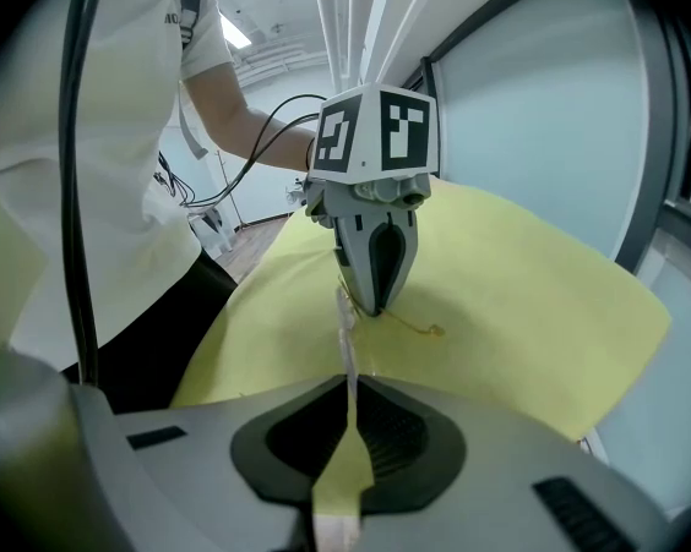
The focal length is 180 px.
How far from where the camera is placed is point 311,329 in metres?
0.196

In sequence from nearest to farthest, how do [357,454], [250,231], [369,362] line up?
[357,454], [369,362], [250,231]

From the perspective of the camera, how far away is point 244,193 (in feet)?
9.776

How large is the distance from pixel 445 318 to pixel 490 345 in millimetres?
54

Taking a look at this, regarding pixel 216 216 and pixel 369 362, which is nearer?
pixel 369 362

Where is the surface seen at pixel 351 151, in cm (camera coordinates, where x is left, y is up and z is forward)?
(-0.3, 7.4, 9.9)

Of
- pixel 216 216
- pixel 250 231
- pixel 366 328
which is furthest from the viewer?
pixel 250 231

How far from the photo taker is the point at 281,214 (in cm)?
323.1

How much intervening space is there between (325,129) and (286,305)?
0.196m

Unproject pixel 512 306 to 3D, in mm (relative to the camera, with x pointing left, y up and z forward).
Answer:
(-195, -34, 167)

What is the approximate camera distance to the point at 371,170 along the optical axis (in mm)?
100

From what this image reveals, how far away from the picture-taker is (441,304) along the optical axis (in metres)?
0.196

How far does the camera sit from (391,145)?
9.7cm

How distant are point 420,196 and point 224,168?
153.13 inches

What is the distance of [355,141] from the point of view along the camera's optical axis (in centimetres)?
9.5

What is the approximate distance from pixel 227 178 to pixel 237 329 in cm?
376.3

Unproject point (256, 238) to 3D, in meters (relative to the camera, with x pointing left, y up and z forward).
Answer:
(1.407, 0.610, 2.772)

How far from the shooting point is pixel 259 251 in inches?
93.56

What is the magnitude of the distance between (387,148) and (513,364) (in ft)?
0.656

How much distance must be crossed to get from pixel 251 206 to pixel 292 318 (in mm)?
3618

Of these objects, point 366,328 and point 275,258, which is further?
point 275,258

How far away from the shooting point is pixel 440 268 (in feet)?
0.819
